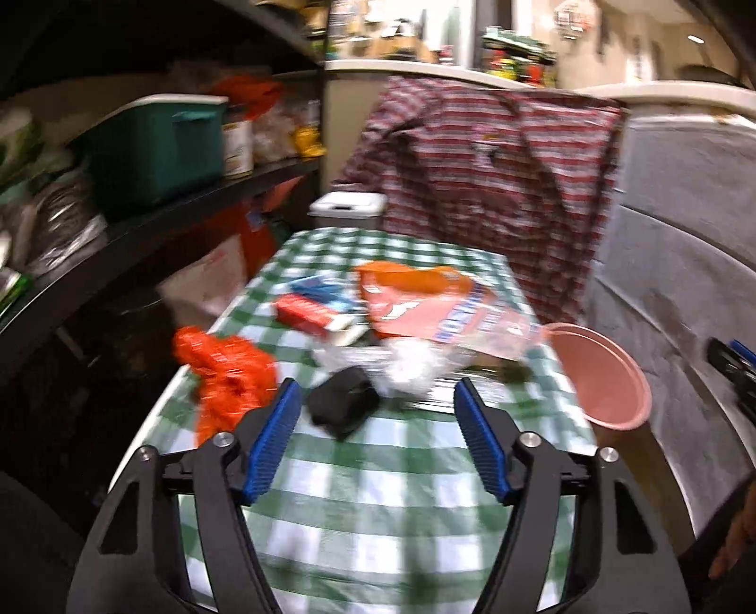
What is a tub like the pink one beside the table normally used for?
It is normally used for holding water, laundry or other items.
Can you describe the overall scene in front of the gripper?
A table covered with a green and white checked cloth holds a loose group of packets, crumpled plastic and other small items. A dark shelf with a green bin on it runs along the left, and a red plaid cloth hangs behind the table. A pink tub sits to the right of the table.
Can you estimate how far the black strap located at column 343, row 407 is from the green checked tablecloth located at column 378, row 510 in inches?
about 4 inches
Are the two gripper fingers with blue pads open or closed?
The gripper fingers are open, with a gap between them.
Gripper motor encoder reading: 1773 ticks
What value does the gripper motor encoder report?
1773 ticks
